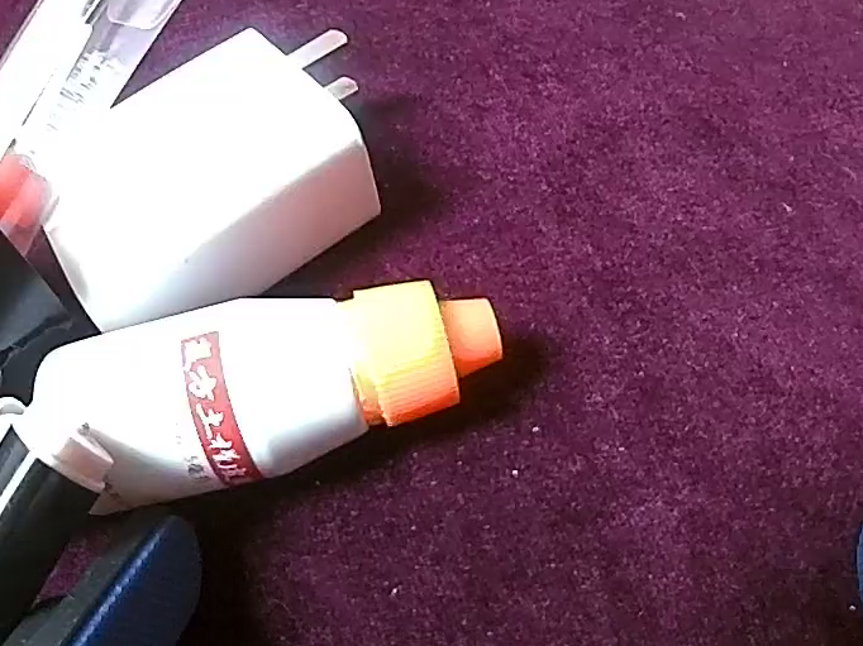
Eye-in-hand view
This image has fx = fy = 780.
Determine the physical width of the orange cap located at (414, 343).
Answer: About 2.2 centimetres
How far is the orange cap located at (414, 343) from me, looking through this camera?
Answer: About 11.0 centimetres
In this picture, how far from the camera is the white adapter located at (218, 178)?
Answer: About 12.0 centimetres
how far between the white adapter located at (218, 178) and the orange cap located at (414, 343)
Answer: About 4.4 centimetres
